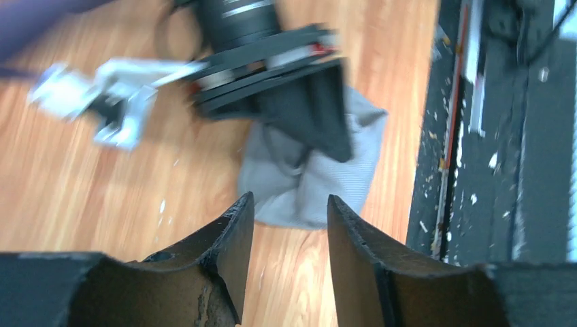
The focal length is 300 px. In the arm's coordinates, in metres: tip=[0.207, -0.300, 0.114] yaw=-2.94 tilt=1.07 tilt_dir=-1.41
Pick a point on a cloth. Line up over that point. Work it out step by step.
Cloth: at (291, 197)
Where the gripper would land: (281, 208)
Error right in the picture ≈ 0.008 m
Error up in the picture ≈ 0.010 m
Picture right, in the arm's axes = (cos(yaw), sin(yaw)) = (cos(-2.94), sin(-2.94)) = (-0.980, -0.200)
Picture up, in the arm's axes = (-sin(yaw), cos(yaw)) = (0.200, -0.980)
Move = error right · picture right + error up · picture up = 0.008 · (-0.980, -0.200) + 0.010 · (0.200, -0.980) = (-0.006, -0.011) m
Goal = tip + move = (0.207, -0.300) + (-0.006, -0.011) = (0.201, -0.311) m
Length of the move = √((-0.006)² + (-0.011)²) = 0.013 m
Lined up already (within 0.02 m)? 0.013 < 0.02, so yes
